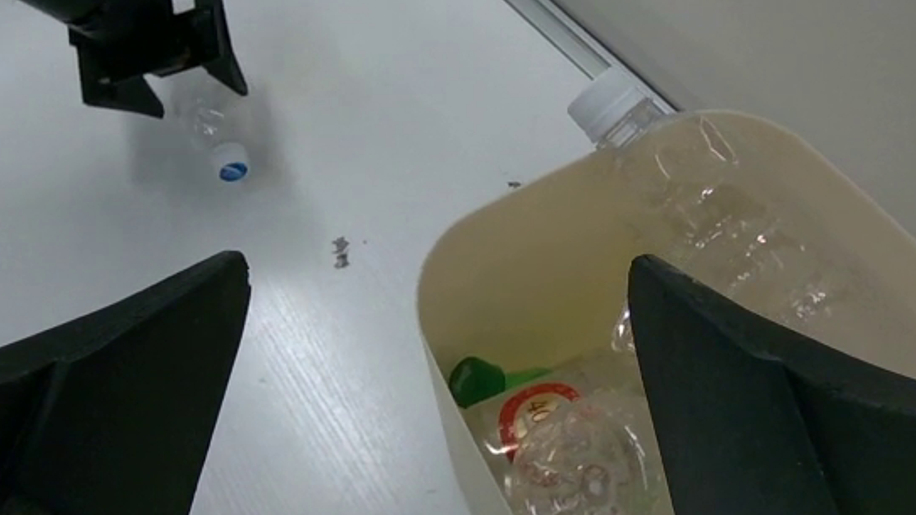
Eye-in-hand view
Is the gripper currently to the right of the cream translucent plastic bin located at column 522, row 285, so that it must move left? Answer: No.
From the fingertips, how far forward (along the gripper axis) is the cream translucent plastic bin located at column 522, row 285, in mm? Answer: About 101 millimeters.
